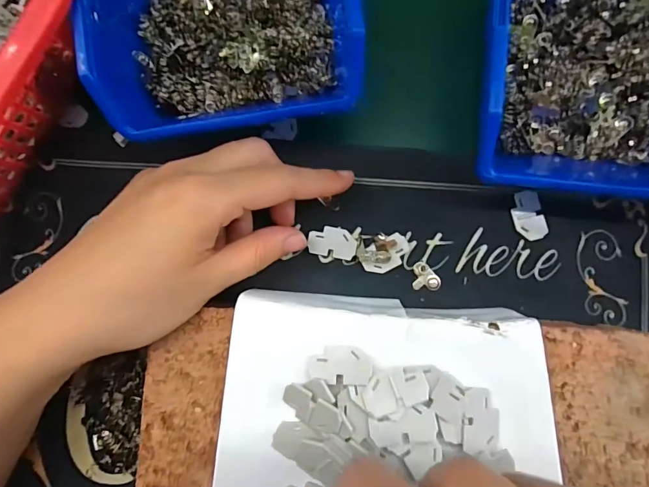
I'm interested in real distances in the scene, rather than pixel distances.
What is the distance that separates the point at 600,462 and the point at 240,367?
0.153 m

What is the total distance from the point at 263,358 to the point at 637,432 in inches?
6.16

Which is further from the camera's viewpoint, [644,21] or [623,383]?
[644,21]

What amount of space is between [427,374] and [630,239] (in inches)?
5.58

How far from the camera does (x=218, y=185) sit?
16.3 cm

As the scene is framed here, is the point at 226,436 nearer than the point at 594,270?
Yes

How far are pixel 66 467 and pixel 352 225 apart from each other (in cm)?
20.1

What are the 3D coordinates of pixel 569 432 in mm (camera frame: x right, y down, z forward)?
(101, 78, 165)

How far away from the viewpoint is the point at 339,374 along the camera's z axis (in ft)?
0.542

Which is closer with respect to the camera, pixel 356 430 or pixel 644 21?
pixel 356 430

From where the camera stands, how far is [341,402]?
0.164m

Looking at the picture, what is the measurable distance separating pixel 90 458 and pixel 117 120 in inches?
6.90

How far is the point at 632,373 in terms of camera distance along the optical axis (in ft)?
0.541

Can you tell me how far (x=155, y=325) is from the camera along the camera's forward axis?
0.164 metres

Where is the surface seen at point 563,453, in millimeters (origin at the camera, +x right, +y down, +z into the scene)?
(98, 86, 164)

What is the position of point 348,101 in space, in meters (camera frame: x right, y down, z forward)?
(0.011, -0.066, 0.187)

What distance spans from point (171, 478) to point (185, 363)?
1.88 inches

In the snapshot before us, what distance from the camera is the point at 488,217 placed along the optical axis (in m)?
0.216

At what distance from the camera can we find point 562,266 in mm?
212

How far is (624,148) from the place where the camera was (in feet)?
0.671

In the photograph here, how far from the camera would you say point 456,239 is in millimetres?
217
